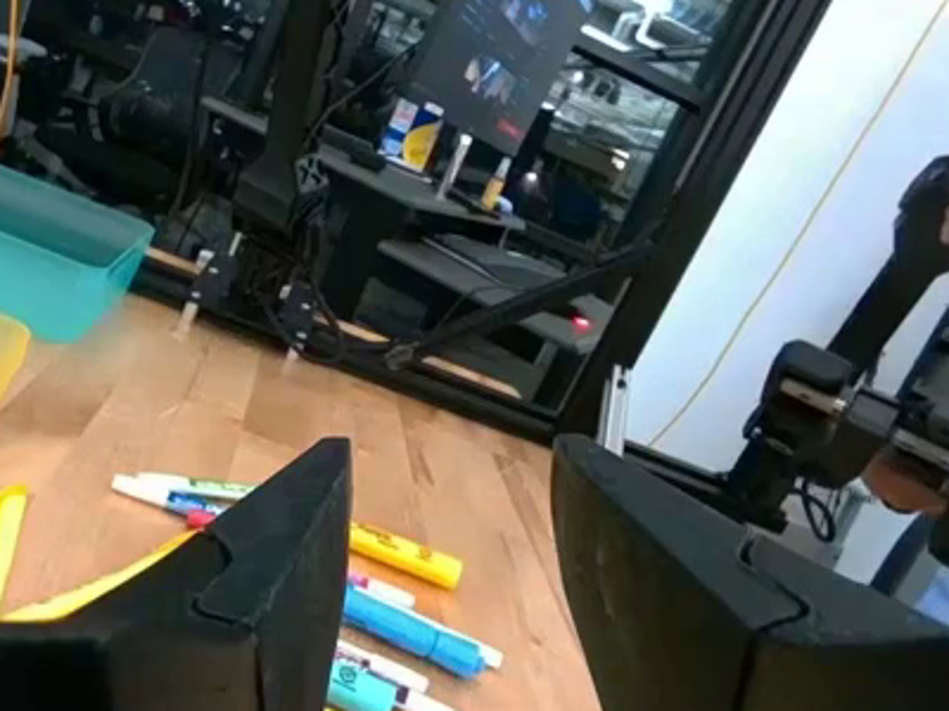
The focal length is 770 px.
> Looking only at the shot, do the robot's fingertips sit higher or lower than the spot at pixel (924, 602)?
higher
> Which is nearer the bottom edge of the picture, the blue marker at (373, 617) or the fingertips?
the blue marker at (373, 617)
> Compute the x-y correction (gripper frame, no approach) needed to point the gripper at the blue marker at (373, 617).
left 16 mm; down 217 mm
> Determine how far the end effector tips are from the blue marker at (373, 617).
317 mm
